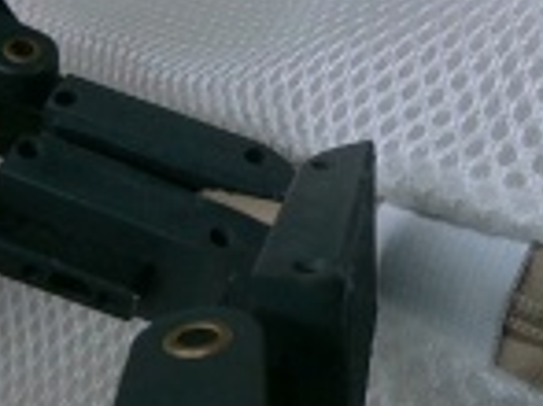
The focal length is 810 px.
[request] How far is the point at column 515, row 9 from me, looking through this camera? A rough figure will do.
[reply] Approximately 0.11 m.
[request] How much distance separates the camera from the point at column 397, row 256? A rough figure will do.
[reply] Approximately 0.10 m.
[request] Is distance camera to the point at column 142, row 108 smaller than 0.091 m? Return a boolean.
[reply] False
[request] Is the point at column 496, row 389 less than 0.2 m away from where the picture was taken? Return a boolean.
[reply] True
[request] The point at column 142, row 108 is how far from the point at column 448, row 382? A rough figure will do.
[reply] Approximately 0.06 m.
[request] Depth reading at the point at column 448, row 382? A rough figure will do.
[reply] Approximately 0.09 m.
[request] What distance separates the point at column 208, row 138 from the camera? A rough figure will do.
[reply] Approximately 0.12 m.
